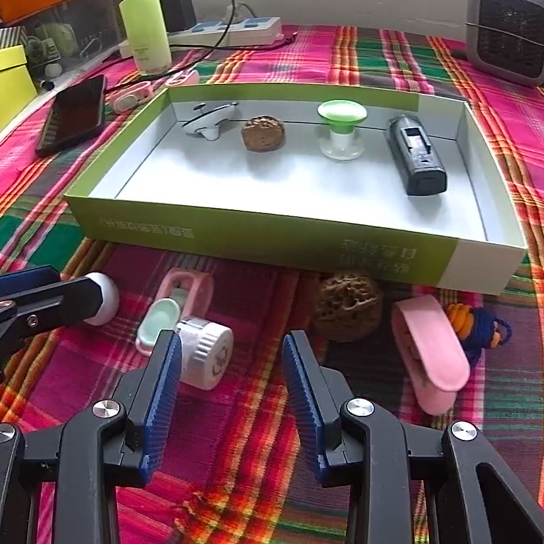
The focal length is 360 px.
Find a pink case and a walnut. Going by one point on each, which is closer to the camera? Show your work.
Pink case: pixel (431, 350), depth ~ 11.1 cm
Walnut: pixel (264, 132), depth ~ 22.3 cm
Compare the depths: 11.1 < 22.3
Closer to the camera: pink case
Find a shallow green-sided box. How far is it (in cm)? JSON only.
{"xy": [159, 187], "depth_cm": 23.4}
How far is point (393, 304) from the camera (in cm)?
13.6
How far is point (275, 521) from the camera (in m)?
0.101
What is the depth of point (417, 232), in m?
0.128
